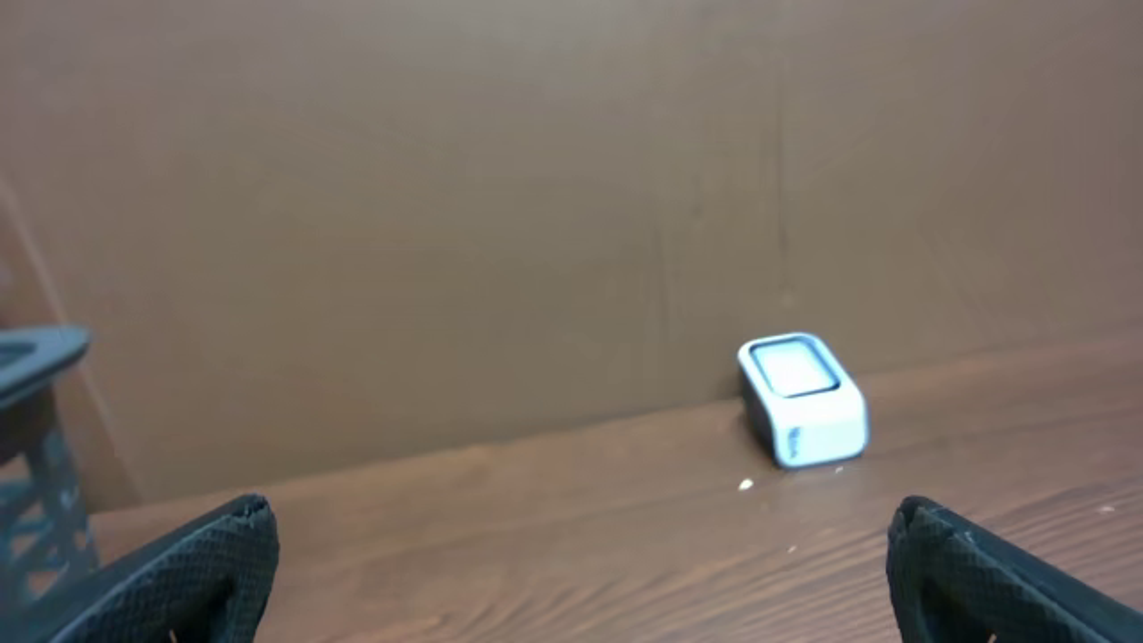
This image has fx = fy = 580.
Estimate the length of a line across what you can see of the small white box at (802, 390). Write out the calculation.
Actual size ≈ 14.0 cm
Opposite edges: (790, 334), (818, 463)
Apparent size = √((818 - 790)² + (463 - 334)²) = 132 px
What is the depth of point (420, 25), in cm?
56.8
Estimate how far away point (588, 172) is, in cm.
62.3
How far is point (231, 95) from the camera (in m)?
0.57
